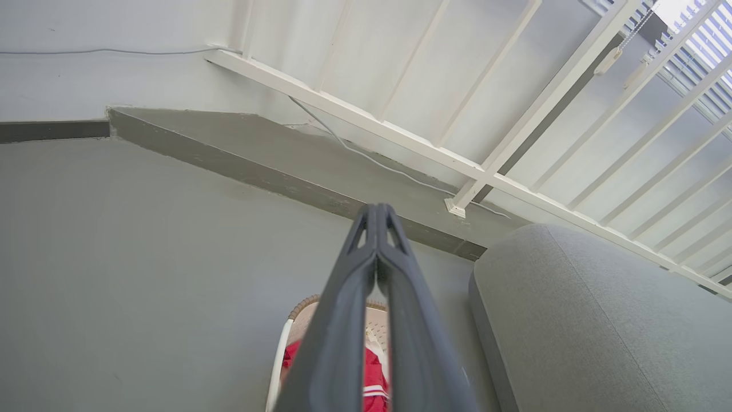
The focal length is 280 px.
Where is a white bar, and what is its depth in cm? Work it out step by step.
Position in the image: (267, 76)
Endpoints: (211, 51), (484, 173)
Apparent size = sqrt((484 - 211)^2 + (173 - 51)^2) = 299 px
Actual size ≈ 83.4 cm
Distance from the camera = focal length * actual size / apparent size = 280 * 83.4 / 299 = 78.1 cm
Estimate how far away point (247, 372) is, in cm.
44.5
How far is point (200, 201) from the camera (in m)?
0.64
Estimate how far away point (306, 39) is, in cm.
81.8
